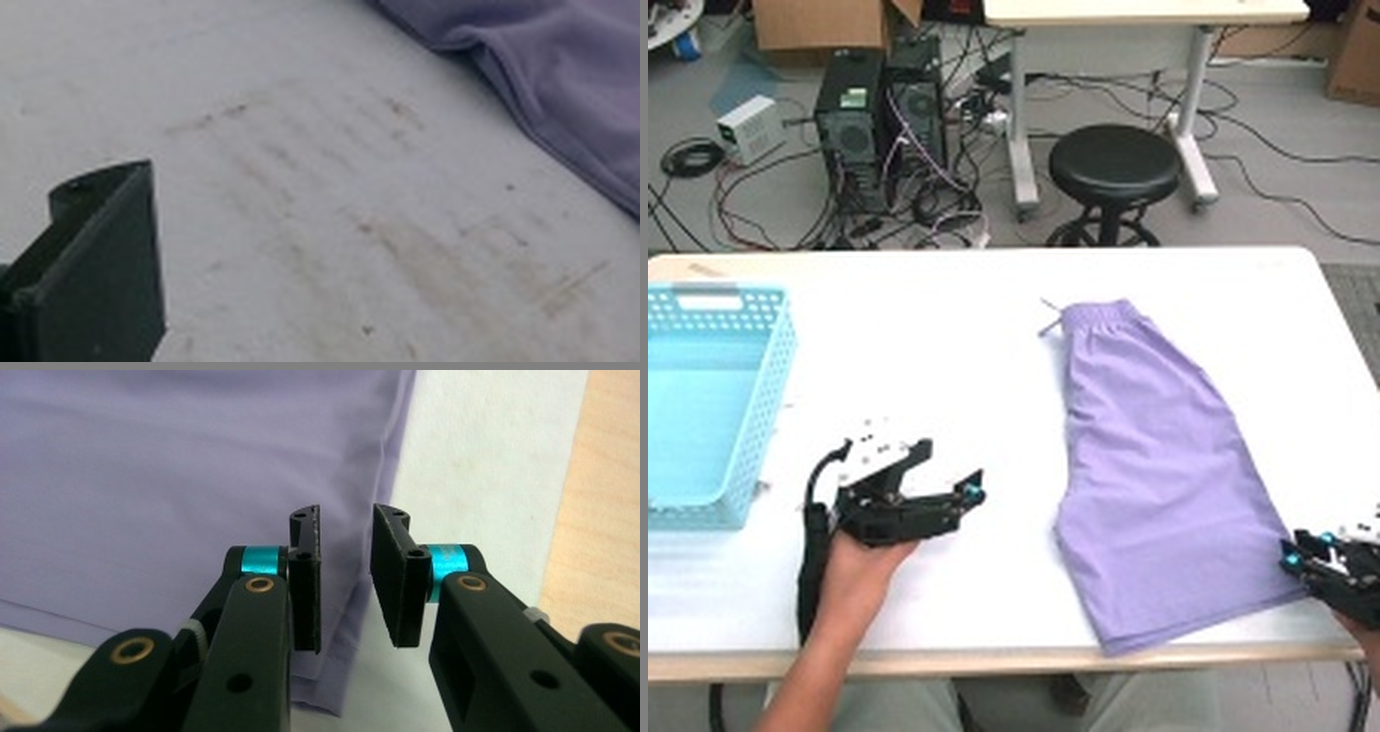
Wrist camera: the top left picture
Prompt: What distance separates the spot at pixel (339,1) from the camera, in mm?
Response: 278 millimeters

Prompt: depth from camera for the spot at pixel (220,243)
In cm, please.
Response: 18.1 centimeters

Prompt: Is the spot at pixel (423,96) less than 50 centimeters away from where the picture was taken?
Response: yes

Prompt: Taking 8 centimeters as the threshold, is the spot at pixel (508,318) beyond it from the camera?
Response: yes

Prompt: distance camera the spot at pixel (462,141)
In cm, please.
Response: 22.6 centimeters

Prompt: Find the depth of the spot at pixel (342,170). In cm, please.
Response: 20.8 centimeters

